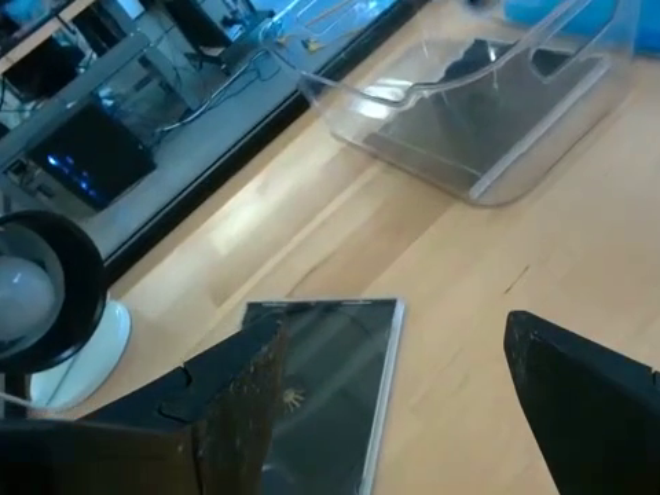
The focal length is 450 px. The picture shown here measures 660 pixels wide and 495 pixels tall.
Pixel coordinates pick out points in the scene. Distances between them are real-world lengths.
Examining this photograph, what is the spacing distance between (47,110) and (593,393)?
324.9 centimetres

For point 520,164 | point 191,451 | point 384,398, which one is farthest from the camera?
point 520,164

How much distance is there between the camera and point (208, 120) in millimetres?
2944

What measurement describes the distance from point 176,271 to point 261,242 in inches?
3.70

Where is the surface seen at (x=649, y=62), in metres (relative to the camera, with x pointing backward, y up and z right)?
(-0.303, 0.130, 0.224)

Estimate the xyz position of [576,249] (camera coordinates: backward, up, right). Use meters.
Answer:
(-0.247, -0.001, 0.140)

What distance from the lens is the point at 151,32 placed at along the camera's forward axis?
318.2 centimetres

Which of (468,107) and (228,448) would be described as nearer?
(228,448)

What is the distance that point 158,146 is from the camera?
306.1cm

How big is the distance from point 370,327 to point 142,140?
10.178 feet

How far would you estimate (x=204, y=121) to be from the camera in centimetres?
296.3

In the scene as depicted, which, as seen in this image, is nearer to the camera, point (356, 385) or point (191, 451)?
point (191, 451)

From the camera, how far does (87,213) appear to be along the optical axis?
2.949 meters

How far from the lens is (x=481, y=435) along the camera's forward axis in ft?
0.700

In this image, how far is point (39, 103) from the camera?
282.5 cm

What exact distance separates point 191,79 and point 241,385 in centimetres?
367.9

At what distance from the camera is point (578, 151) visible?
28.6 centimetres

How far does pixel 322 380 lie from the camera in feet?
0.893

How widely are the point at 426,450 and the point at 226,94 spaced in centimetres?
317.6

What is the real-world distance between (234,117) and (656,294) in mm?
2820

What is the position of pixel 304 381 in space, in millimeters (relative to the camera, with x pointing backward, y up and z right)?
(-277, -84, -16)

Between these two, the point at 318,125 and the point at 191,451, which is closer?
the point at 191,451

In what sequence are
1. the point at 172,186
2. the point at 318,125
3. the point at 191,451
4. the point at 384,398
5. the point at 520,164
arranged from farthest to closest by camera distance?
the point at 172,186 → the point at 318,125 → the point at 520,164 → the point at 384,398 → the point at 191,451
